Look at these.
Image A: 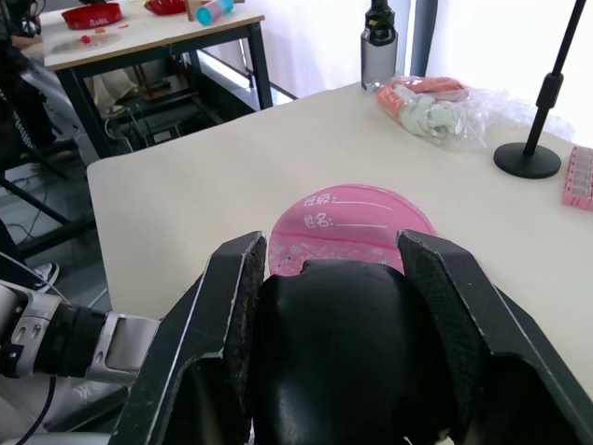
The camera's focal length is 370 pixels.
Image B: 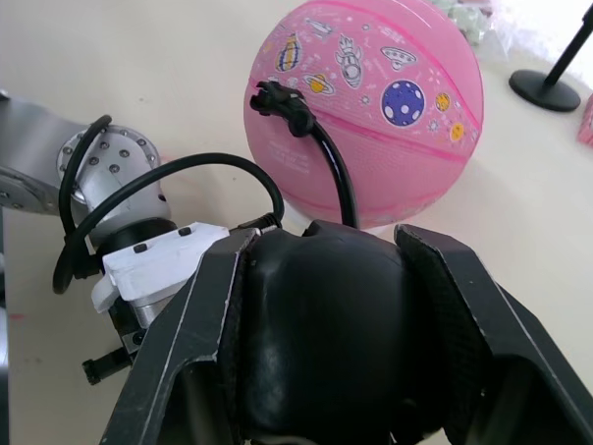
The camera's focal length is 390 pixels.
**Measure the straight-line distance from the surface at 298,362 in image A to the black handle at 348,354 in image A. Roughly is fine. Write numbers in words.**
one centimetre

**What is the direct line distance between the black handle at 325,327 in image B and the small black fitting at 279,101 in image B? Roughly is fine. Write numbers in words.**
seventeen centimetres

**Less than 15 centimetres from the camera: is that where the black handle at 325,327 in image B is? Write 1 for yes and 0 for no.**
1

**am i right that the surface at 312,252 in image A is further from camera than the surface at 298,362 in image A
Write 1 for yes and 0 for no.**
1

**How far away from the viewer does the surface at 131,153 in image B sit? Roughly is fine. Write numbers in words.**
twenty-three centimetres

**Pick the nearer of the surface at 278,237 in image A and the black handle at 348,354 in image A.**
the black handle at 348,354 in image A

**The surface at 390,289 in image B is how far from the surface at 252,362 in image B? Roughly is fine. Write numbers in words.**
three centimetres

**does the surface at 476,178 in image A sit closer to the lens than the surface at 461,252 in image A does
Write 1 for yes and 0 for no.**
0

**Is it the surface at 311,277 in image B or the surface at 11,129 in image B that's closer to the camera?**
the surface at 311,277 in image B

